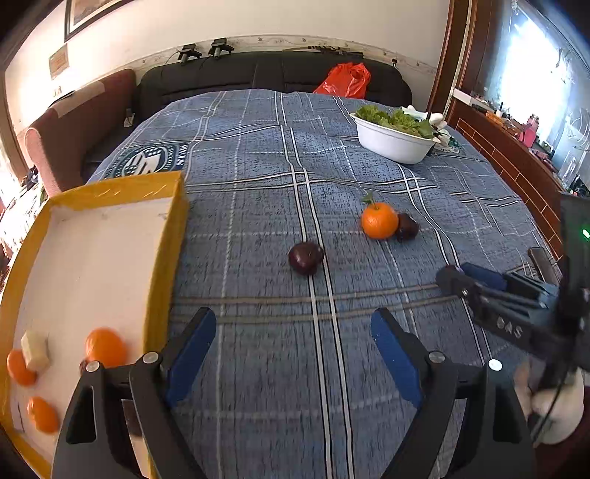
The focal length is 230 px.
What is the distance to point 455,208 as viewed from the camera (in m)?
0.250

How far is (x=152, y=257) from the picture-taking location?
0.610 ft

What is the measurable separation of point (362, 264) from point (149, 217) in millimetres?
231

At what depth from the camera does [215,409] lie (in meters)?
0.117

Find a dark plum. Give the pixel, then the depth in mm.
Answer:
[408, 227], 213 mm

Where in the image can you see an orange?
(380, 220)

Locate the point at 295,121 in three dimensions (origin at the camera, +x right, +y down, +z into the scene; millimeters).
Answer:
(3, -255, 406)

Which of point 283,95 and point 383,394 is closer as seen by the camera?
point 383,394

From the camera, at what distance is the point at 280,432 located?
112 millimetres

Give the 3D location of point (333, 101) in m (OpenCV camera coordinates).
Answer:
(0.103, -0.379, 0.494)

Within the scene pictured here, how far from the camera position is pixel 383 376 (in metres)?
0.139

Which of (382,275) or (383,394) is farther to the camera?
(382,275)

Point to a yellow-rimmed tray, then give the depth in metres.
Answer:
(162, 258), 0.149 metres

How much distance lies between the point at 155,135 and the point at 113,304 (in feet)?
1.173

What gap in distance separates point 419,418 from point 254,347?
127mm

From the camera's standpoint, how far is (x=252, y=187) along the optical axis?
0.852 feet

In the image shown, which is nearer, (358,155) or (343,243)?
(343,243)

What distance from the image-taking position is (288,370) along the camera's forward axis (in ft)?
0.463

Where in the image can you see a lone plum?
[305, 257]

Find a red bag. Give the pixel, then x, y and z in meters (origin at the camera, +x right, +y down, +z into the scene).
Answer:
[345,79], at (0.237, -0.781, 0.821)

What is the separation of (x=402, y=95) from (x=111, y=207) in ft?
5.477

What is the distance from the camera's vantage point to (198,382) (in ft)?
0.419
